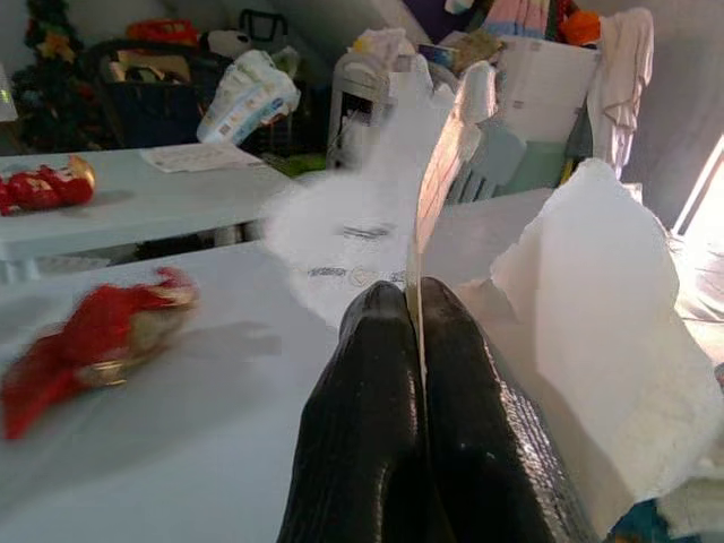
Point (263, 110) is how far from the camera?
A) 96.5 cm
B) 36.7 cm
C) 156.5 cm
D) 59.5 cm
C
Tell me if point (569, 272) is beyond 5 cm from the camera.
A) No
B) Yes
B
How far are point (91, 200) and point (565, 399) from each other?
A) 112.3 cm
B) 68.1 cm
A
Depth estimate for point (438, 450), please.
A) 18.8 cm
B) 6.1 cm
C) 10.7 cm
B
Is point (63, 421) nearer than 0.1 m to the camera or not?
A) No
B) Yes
A
